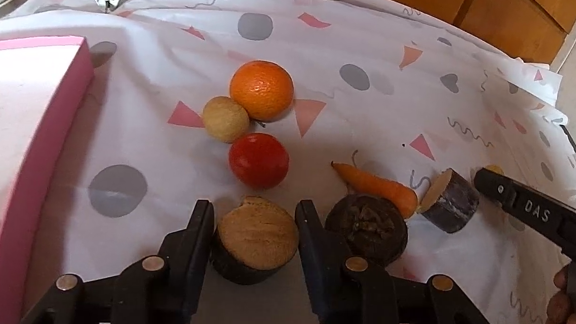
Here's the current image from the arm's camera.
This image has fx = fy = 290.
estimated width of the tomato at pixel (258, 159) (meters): 0.028
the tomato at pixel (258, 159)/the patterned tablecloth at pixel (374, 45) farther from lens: patterned tablecloth
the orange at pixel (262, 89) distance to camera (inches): 6.6
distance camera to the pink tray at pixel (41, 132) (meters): 0.115
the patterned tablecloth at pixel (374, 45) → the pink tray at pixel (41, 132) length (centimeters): 27.9
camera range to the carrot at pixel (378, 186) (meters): 0.154
